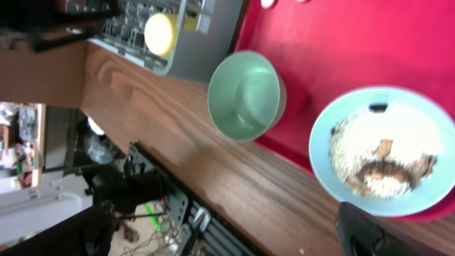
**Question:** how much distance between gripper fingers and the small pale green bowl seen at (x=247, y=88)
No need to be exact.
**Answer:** 280 mm

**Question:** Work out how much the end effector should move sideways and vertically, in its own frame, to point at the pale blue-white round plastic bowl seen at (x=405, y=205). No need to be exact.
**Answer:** Right: 169 mm, down: 86 mm

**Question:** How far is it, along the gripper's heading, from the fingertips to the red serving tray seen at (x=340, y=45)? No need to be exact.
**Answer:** 217 mm

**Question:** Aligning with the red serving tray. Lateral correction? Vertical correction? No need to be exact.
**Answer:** Right: 135 mm, up: 46 mm

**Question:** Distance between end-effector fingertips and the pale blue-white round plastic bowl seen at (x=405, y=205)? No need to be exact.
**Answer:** 212 mm

